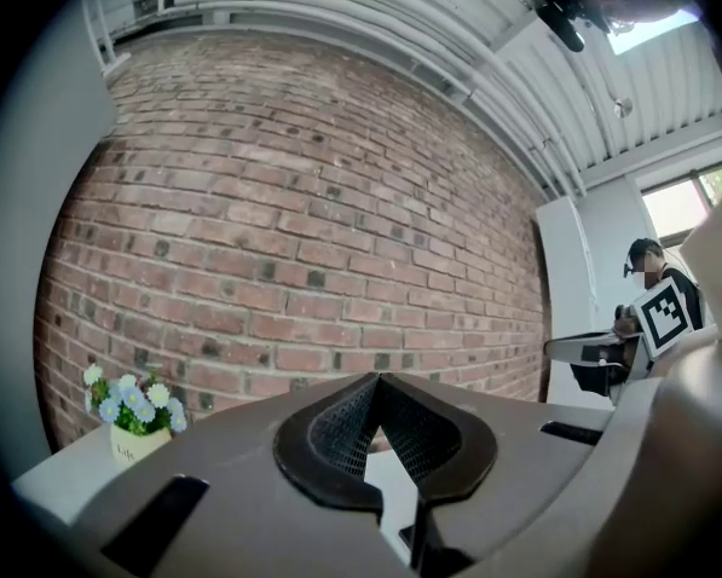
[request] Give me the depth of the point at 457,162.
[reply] about 680 millimetres
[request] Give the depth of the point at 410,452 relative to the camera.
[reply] about 73 millimetres
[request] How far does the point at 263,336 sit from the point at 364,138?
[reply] about 648 millimetres
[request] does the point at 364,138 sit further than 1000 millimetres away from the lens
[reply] no
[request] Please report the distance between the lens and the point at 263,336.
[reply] about 346 millimetres
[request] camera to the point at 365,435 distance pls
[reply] about 89 millimetres
